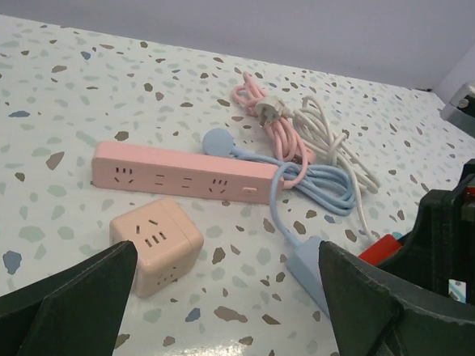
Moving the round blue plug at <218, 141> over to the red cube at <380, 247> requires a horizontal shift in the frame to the right.
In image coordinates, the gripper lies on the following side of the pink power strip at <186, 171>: right.
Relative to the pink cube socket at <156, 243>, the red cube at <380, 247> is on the right in the image.
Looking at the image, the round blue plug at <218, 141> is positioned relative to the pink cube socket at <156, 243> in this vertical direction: up.
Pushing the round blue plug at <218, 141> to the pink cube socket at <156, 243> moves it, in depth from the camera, closer
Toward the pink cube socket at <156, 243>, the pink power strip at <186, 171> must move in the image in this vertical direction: down.
